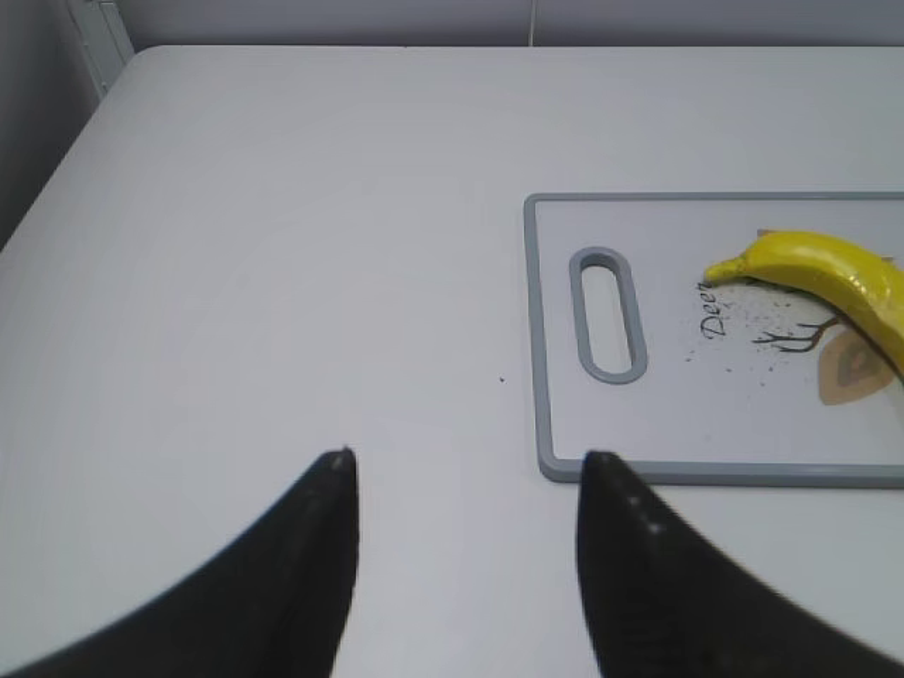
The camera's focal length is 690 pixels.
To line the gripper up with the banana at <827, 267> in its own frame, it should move 8.6 inches to the right and 1.8 inches down.
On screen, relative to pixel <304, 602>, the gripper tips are higher.
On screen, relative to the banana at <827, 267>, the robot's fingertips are lower.
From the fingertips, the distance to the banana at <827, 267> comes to 14.8 inches.
